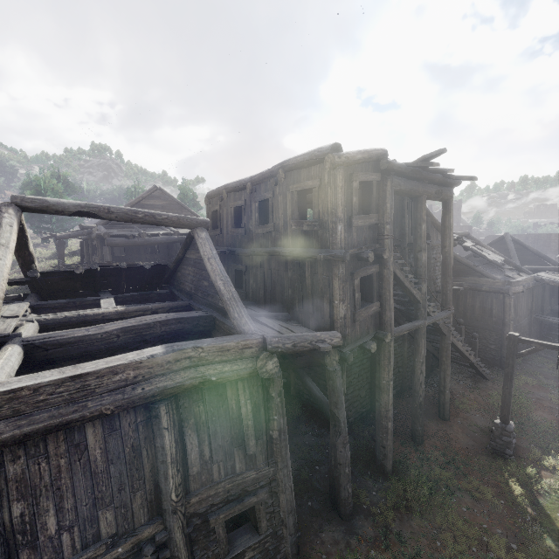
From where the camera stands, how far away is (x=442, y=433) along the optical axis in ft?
39.2

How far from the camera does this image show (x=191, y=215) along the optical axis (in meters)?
23.7

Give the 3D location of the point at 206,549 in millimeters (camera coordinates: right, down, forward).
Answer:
(-1484, 5501, 5688)

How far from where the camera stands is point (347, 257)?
7625mm

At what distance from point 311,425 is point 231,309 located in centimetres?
790

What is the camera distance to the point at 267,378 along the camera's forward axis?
6.18 metres

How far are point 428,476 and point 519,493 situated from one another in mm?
2631

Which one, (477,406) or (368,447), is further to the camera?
(477,406)

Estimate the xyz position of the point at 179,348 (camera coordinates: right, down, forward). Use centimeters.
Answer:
(-184, 128, 515)

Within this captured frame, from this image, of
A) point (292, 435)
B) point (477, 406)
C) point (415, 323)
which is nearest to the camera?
point (415, 323)

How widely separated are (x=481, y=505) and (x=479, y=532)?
117 centimetres

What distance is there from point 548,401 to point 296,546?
49.8 ft

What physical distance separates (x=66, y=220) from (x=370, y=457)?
3825 cm

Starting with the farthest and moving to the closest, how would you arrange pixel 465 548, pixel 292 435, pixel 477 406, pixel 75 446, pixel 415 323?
pixel 477 406, pixel 292 435, pixel 415 323, pixel 465 548, pixel 75 446

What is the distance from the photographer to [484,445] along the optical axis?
1134cm

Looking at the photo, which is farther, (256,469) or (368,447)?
(368,447)

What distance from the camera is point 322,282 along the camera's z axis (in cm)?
840

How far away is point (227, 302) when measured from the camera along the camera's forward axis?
22.8ft

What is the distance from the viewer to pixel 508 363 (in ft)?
34.1

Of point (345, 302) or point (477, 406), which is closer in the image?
point (345, 302)

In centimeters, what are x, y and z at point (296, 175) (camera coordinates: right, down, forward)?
(54, -333, 891)

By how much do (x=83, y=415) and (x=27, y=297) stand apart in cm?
828

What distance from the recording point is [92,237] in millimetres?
21641
